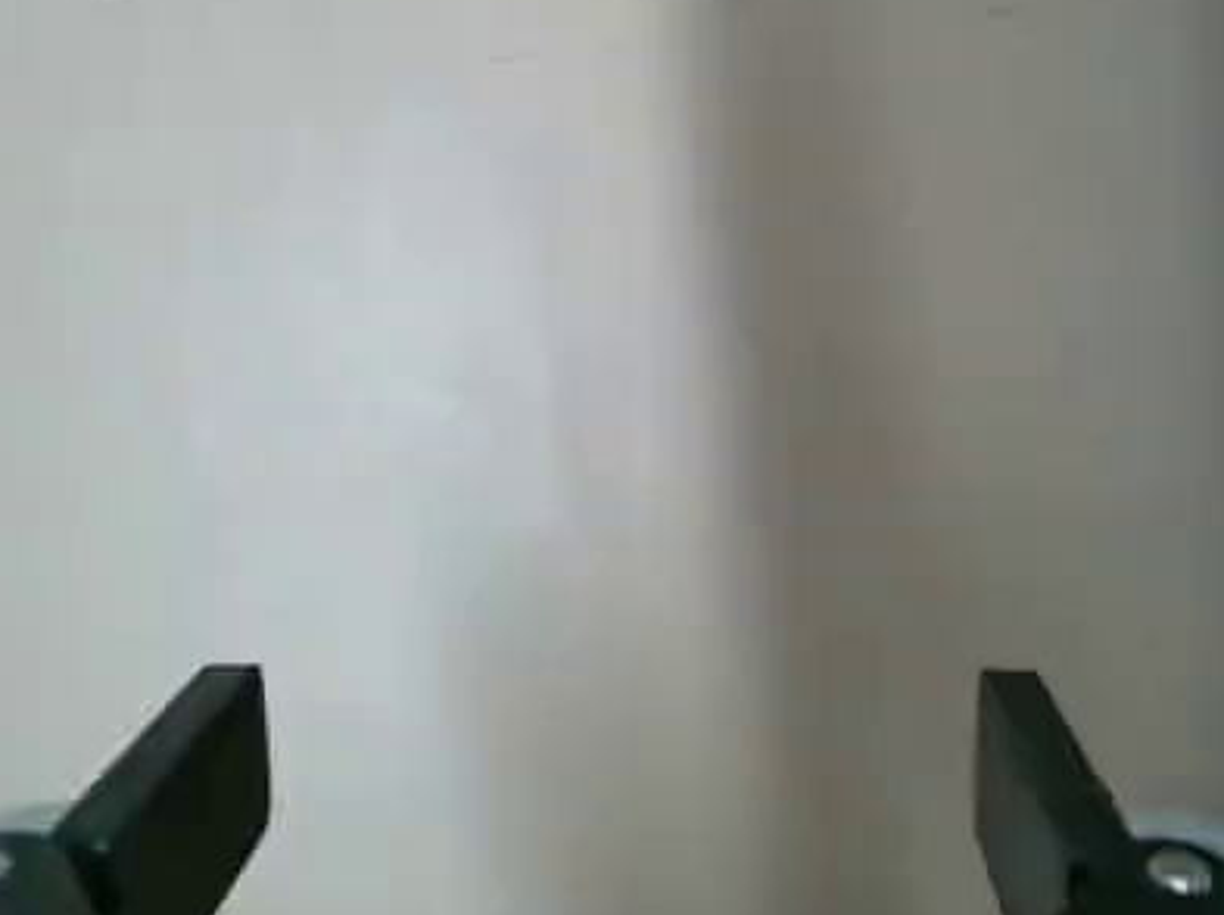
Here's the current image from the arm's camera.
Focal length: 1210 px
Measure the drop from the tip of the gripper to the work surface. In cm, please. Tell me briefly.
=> To bring its tips level with the work surface, the hand must descend 32.5 cm.
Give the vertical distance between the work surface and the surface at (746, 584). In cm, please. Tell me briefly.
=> Measured up from the work surface, the surface at (746, 584) is at 0.0 cm.
